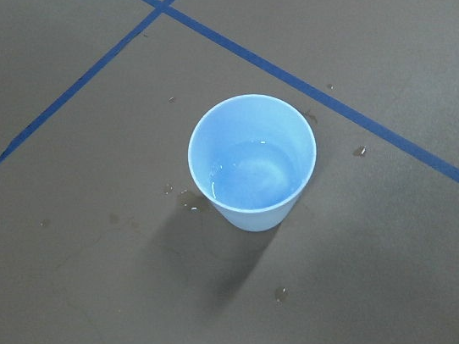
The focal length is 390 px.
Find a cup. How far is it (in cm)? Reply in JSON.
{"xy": [251, 146], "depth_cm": 30.1}
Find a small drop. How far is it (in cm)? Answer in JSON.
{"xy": [281, 294], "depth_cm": 27.9}
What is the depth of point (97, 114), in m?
0.36
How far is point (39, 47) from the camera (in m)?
0.41
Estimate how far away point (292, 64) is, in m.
0.36
